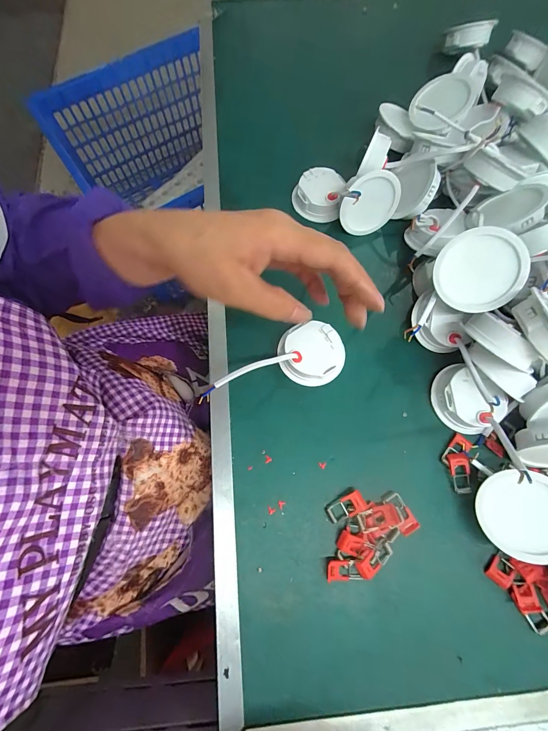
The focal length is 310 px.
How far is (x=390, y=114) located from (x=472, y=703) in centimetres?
62.4

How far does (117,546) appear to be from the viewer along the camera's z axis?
278mm

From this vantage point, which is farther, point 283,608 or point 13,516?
point 283,608

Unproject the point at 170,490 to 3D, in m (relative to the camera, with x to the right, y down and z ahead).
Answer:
(-0.104, 0.126, 0.315)

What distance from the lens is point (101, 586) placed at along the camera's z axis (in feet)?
0.93

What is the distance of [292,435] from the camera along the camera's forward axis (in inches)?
12.59

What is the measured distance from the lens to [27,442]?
0.625ft

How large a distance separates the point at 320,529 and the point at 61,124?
1.39 meters

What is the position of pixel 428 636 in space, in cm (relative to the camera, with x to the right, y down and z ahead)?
(13.2, 23.3, 26.8)

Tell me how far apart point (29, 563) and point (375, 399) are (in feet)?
0.99

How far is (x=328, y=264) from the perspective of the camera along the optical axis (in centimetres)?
18.3

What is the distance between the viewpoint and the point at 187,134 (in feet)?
4.14

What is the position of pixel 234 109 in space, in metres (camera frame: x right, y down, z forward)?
(-0.099, -0.645, 0.787)

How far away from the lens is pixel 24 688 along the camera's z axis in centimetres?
17.9

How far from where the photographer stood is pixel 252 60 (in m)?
0.65

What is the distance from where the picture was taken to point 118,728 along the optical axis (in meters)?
0.30

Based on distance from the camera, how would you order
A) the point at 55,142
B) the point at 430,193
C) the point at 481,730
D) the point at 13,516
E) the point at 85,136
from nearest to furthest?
1. the point at 13,516
2. the point at 481,730
3. the point at 430,193
4. the point at 55,142
5. the point at 85,136

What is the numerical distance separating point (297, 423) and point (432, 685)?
0.783 feet

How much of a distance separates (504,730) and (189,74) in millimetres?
1625

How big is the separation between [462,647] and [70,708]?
399 millimetres

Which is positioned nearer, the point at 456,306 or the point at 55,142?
the point at 456,306

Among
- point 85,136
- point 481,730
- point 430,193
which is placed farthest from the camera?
point 85,136

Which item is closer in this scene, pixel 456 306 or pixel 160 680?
pixel 456 306
